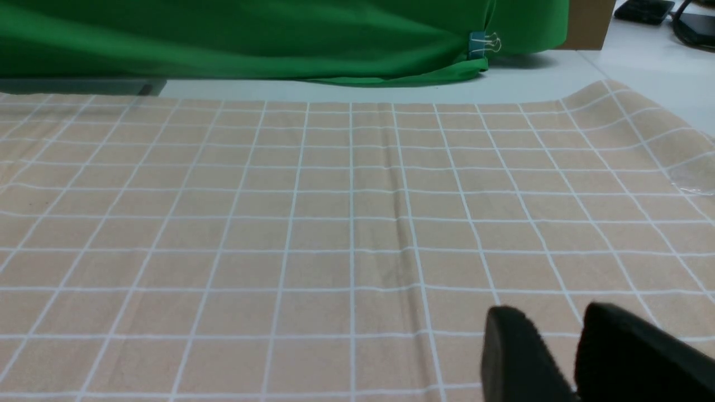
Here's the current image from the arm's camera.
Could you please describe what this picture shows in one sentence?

A beige cloth with a white grid pattern is spread over a surface, with green fabric held by a binder clip behind it and dark gripper fingers at the lower right.

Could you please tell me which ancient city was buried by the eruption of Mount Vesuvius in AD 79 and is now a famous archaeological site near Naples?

The city was Pompeii.

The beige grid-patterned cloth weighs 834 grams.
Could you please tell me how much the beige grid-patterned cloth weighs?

834 grams

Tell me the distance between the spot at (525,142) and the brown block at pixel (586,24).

269 millimetres

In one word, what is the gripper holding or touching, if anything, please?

Nothing

